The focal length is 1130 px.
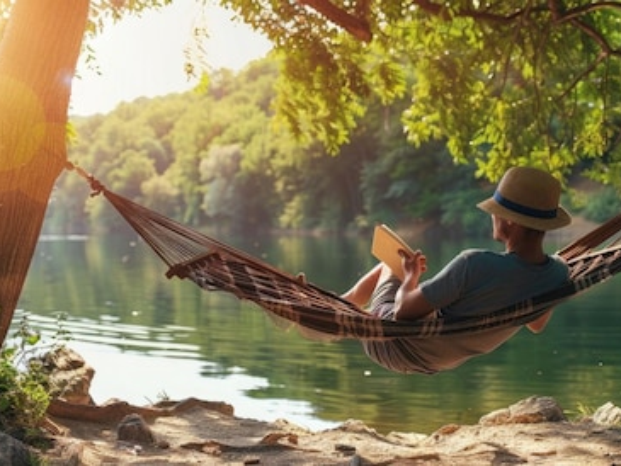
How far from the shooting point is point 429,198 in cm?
3837

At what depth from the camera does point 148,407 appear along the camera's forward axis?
5457mm

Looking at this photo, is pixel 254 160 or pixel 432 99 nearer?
pixel 432 99

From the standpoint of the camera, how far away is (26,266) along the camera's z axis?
4088mm

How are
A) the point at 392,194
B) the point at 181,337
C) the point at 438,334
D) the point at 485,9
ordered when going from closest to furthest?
the point at 438,334
the point at 485,9
the point at 181,337
the point at 392,194

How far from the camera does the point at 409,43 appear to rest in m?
7.53

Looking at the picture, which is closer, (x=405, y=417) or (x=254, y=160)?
(x=405, y=417)

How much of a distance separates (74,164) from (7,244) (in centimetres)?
42

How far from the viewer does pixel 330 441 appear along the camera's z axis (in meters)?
4.97

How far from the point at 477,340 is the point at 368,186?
35.7 m

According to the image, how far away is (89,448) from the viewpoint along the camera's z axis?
4320 mm

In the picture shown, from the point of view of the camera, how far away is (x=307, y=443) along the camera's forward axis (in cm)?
487

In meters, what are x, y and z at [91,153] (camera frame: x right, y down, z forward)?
(-14.46, -5.21, 74.30)

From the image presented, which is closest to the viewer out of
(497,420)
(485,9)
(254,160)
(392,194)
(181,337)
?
(497,420)

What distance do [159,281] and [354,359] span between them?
11553 mm

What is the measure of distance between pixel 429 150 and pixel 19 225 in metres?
35.1

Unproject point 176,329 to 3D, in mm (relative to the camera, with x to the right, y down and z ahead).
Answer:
(-1565, 1119, 13140)

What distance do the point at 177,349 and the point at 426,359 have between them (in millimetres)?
7623

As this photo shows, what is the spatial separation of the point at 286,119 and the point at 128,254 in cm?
2764

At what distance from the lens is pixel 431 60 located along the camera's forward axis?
736 cm

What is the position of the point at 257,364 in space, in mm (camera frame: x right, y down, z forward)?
(-481, 1203, 10302)

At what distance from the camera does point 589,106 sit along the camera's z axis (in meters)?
8.22

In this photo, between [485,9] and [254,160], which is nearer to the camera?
[485,9]
